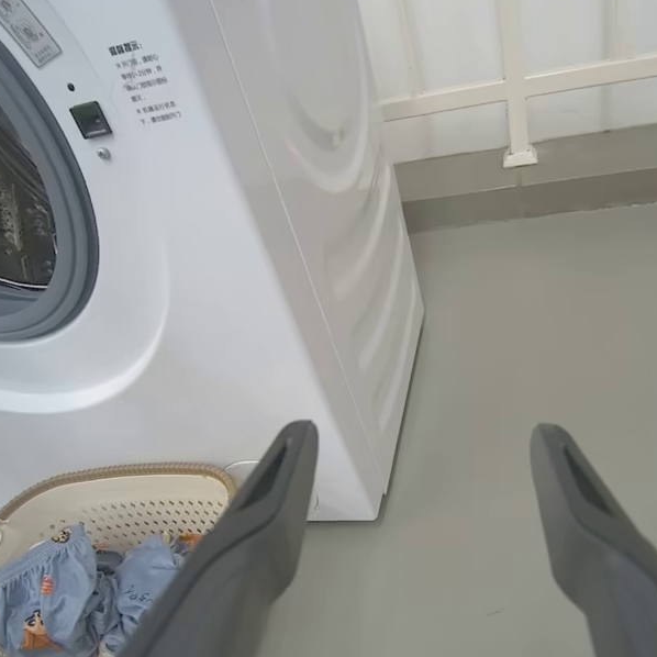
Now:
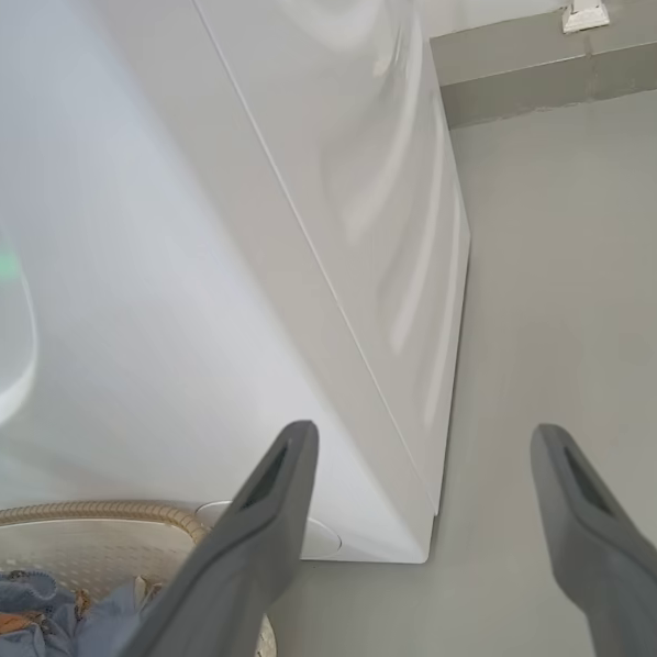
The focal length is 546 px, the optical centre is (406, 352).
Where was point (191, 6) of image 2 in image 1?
[275, 184]
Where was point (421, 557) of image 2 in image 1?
[373, 519]
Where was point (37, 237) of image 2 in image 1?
[184, 281]
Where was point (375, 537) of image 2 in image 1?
[340, 494]
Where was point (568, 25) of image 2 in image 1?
[507, 162]
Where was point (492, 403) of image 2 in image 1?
[430, 424]
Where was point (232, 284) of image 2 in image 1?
[279, 309]
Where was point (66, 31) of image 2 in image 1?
[230, 197]
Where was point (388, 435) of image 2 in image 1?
[353, 418]
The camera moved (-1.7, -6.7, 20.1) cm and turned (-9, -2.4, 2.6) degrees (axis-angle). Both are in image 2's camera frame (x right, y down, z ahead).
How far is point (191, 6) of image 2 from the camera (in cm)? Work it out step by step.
Match in image 1: (275, 184)
Lens distortion: too large to triangulate
Estimated depth ≈ 16.8 cm
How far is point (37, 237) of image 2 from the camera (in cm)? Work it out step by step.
Match in image 1: (184, 281)
Lens distortion: too large to triangulate
Estimated depth ≈ 19.6 cm
